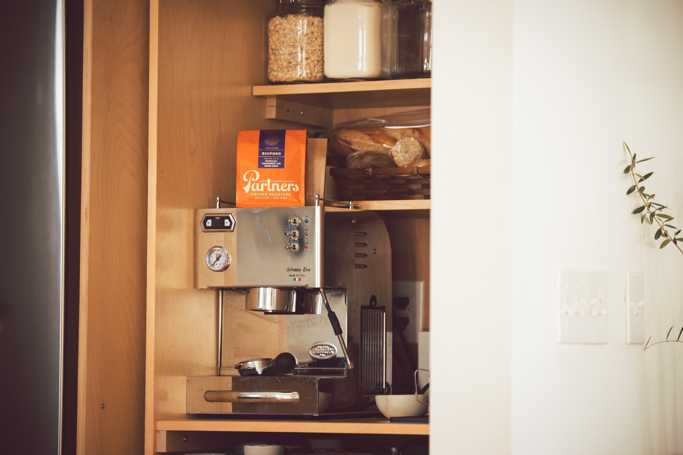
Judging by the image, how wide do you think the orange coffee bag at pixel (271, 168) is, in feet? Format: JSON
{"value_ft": 0.5}

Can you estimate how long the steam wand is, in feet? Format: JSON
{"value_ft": 0.6}

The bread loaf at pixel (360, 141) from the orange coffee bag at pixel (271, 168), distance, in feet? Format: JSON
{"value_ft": 0.9}

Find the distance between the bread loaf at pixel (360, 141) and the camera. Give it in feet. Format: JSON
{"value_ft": 8.4}

